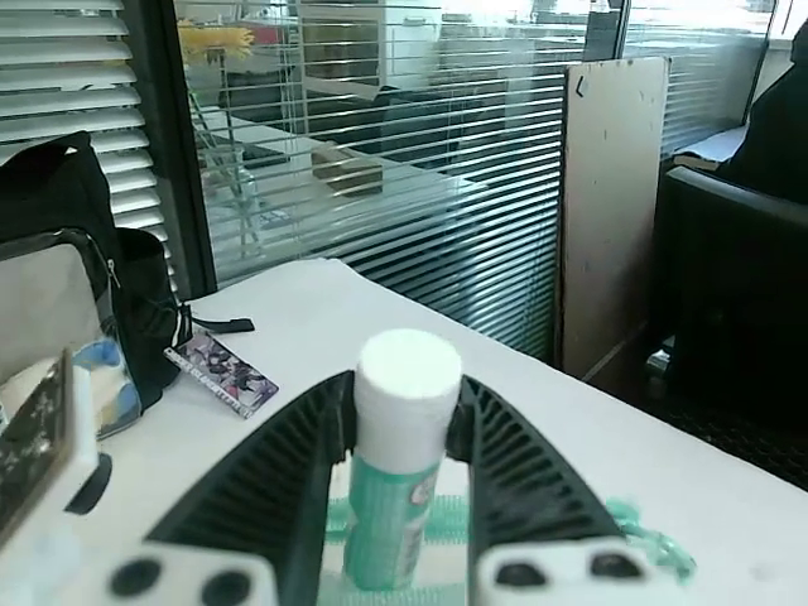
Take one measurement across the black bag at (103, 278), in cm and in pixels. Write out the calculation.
True size ~ 20.9 cm
Opposite edges: (20, 153), (172, 381)
Size in the image = sqrt((172 - 20)**2 + (381 - 153)**2) = 274 px
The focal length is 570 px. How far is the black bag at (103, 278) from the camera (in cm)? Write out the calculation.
Depth = focal length * true size / size in the image = 570 * 20.9 / 274 = 43.5 cm
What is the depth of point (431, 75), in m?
0.879
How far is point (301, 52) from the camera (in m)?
0.722
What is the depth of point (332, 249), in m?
0.858
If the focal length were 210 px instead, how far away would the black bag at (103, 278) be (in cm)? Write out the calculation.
Depth = focal length * true size / size in the image = 210 * 20.9 / 274 = 16.0 cm
